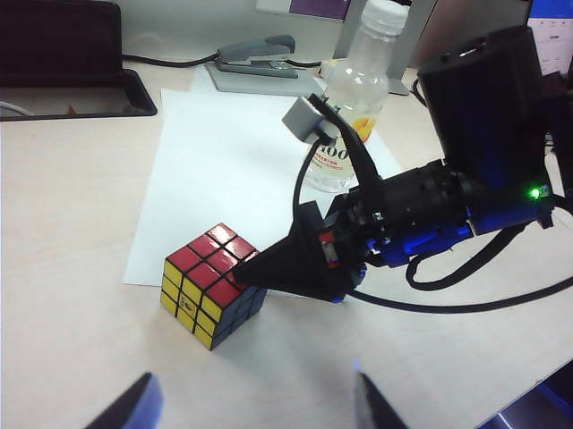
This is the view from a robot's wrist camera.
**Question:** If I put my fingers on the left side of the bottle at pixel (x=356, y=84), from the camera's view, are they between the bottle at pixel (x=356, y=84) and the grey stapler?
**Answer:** Yes.

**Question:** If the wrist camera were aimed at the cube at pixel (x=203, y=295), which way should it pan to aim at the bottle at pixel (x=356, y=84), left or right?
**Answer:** Right.

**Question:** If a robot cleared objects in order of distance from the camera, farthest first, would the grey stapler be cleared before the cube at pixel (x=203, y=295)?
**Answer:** Yes.

